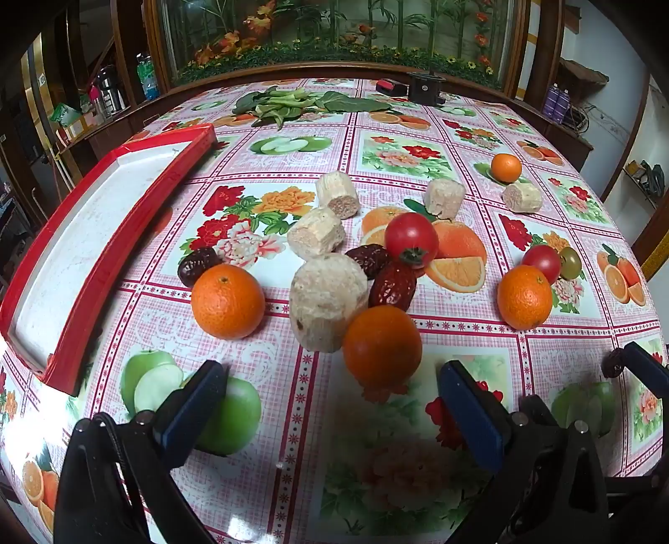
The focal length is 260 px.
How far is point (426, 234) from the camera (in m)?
0.125
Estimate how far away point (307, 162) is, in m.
0.212
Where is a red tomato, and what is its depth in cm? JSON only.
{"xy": [412, 238], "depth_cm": 12.5}
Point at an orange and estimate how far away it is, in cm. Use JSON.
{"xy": [383, 345], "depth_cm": 9.2}
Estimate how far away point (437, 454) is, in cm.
8.9
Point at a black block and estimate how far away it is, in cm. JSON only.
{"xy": [426, 87], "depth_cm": 32.6}
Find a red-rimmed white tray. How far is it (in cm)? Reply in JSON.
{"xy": [138, 234], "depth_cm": 15.2}
